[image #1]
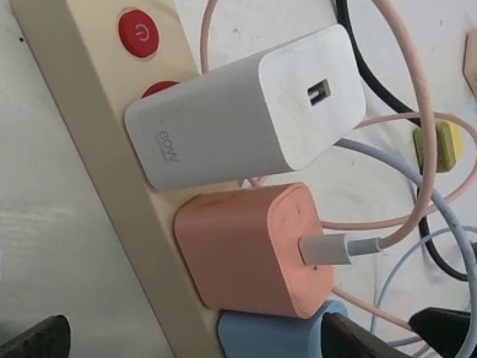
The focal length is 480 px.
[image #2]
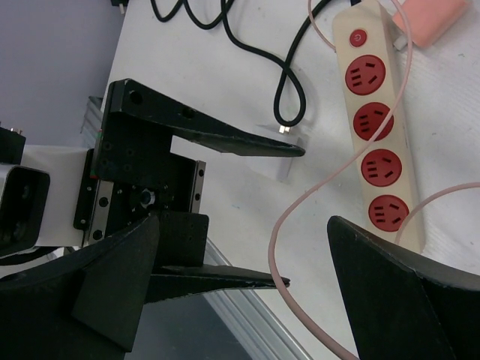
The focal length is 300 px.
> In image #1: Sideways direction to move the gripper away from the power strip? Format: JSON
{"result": "right"}
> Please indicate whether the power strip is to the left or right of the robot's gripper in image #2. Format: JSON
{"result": "right"}
